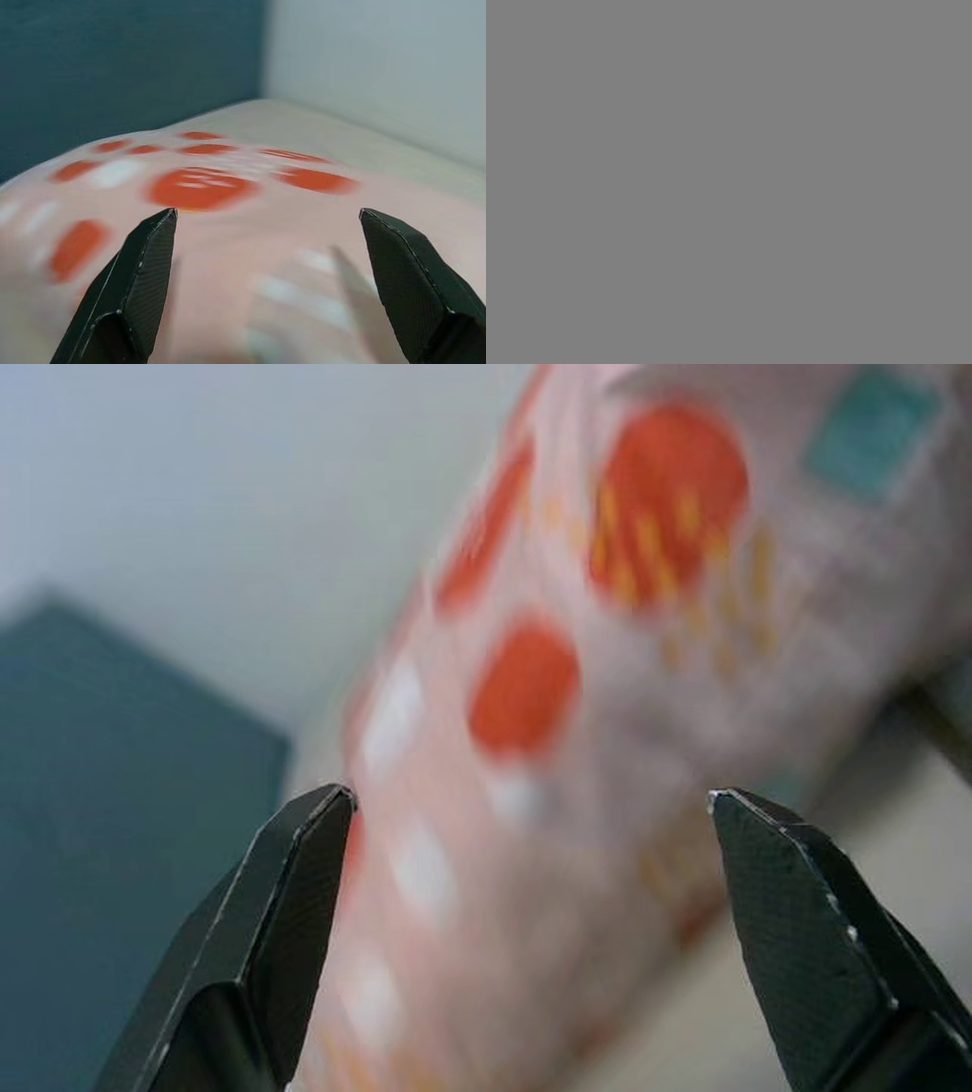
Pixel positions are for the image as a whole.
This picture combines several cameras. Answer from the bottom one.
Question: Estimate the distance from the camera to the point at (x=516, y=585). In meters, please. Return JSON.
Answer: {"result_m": 0.251}

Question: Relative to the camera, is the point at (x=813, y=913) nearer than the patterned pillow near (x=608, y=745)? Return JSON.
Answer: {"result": true}

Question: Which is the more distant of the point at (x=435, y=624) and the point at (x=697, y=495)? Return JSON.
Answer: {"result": "point at (x=435, y=624)"}

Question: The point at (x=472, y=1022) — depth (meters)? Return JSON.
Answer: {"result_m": 0.259}

